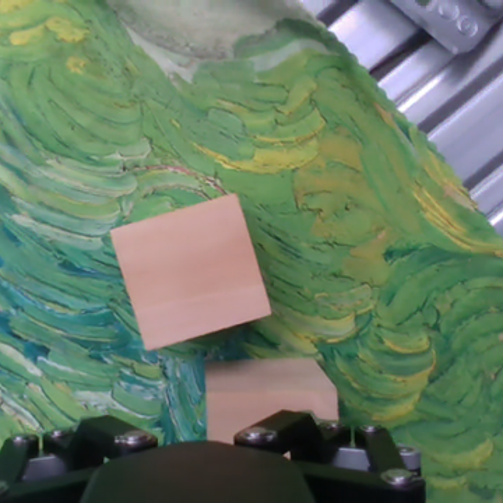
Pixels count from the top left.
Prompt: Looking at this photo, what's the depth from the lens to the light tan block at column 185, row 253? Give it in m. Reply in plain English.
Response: The light tan block at column 185, row 253 lies at roughly 0.284 m from the camera.

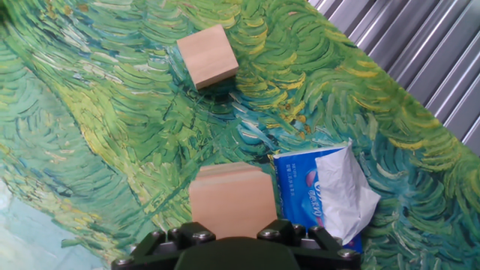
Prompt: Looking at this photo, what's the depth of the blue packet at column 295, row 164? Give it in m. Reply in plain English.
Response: The blue packet at column 295, row 164 lies at roughly 0.441 m from the camera.

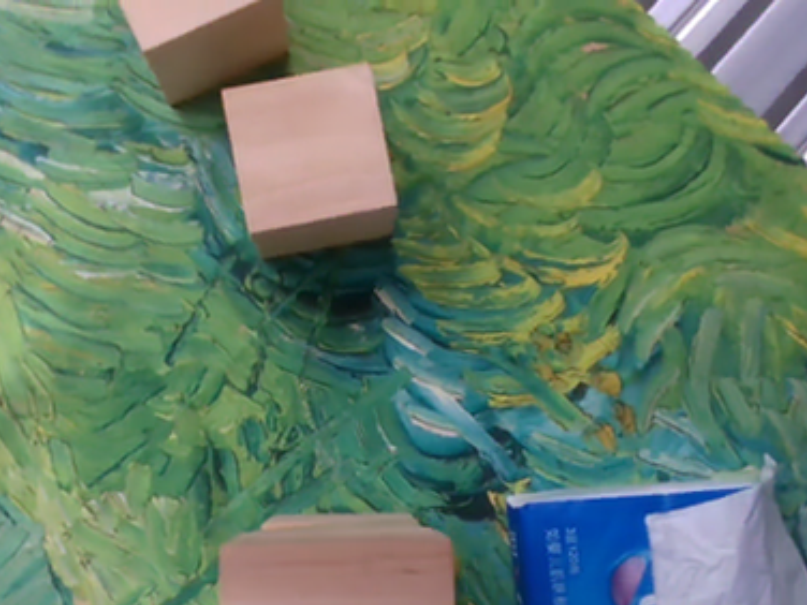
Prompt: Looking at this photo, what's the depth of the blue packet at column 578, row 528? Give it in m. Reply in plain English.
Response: The blue packet at column 578, row 528 lies at roughly 0.382 m from the camera.

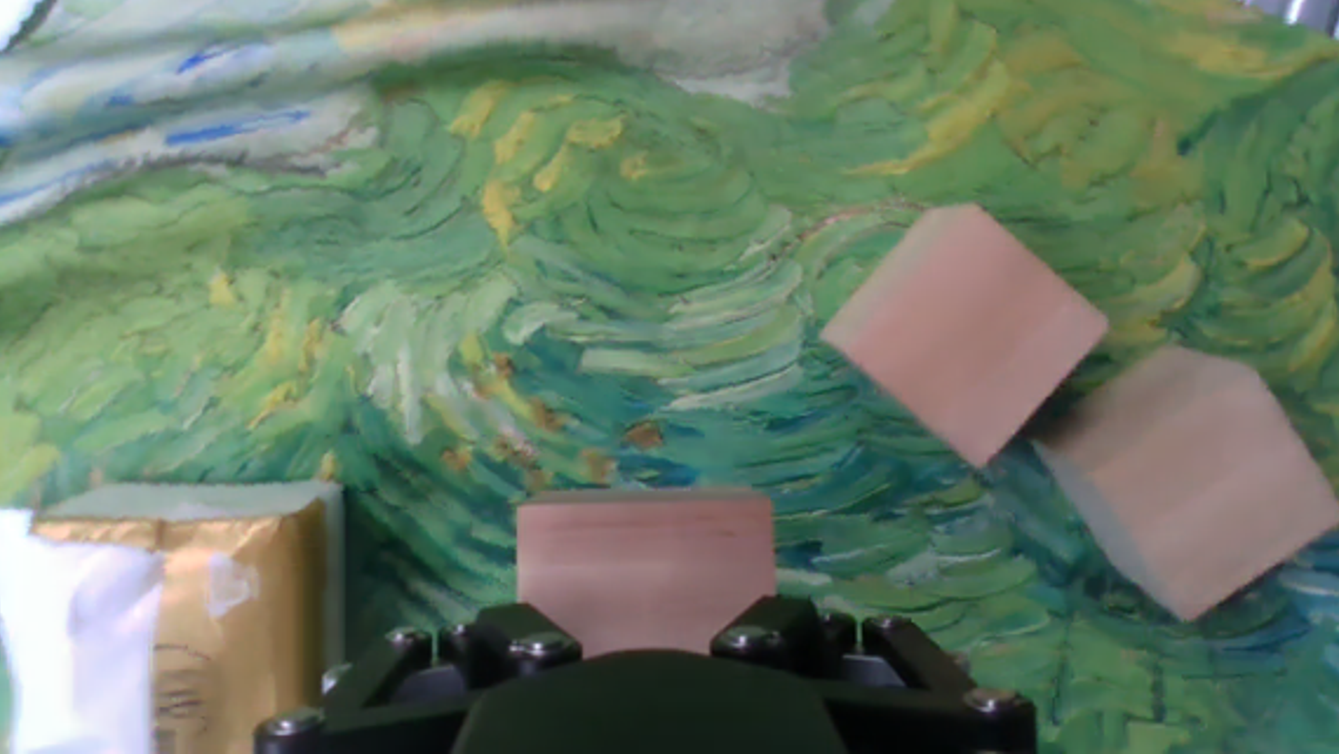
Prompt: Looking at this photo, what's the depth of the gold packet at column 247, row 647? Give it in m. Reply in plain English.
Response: The gold packet at column 247, row 647 lies at roughly 0.342 m from the camera.

